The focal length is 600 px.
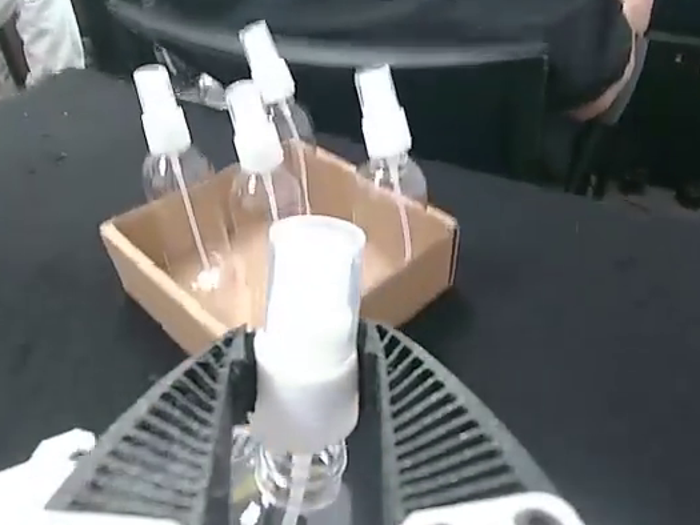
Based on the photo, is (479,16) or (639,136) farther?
(639,136)

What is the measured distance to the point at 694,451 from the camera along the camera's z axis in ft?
0.92

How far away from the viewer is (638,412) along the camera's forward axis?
29.4 centimetres

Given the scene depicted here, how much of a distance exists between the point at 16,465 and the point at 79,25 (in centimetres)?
162.2

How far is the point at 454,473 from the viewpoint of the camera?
91 mm

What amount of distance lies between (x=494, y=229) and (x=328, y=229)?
0.28 metres

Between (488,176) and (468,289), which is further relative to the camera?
(488,176)

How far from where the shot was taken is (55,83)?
568 mm

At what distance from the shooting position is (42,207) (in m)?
0.43

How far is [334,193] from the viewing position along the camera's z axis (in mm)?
385

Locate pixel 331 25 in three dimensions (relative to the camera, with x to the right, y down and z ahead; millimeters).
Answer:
(-17, -214, 538)

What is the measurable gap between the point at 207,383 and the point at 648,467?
0.24 m

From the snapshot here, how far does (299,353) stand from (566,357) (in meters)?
0.23

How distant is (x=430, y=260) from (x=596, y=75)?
13.65 inches

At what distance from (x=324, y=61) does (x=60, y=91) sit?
25.1cm

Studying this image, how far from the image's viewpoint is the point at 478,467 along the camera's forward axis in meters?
0.09

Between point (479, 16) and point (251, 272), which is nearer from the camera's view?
point (251, 272)

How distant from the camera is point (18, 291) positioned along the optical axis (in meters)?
0.37

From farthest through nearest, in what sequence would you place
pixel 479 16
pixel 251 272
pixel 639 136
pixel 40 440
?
1. pixel 639 136
2. pixel 479 16
3. pixel 251 272
4. pixel 40 440

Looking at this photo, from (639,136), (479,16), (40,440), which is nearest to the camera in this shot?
(40,440)

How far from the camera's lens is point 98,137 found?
0.50m

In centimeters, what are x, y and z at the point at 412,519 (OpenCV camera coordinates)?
(0.8, 3.3, 8.1)

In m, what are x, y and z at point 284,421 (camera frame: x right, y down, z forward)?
(-0.014, 0.034, 0.132)
